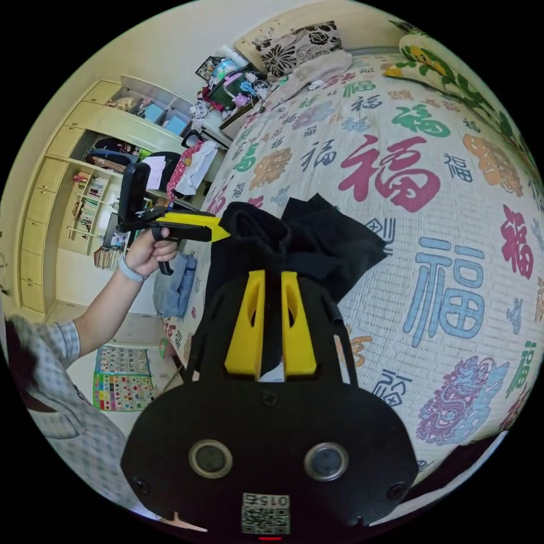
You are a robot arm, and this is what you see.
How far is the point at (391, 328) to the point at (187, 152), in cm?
152.8 centimetres
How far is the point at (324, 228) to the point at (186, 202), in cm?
188.3 centimetres
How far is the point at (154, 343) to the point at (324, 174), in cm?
223.7 centimetres
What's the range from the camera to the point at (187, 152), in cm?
About 92.5 centimetres from the camera.
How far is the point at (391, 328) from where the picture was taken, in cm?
The point at (391, 328) sits about 15.4 centimetres away.
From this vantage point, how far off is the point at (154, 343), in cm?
The point at (154, 343) sits about 151.2 centimetres away.
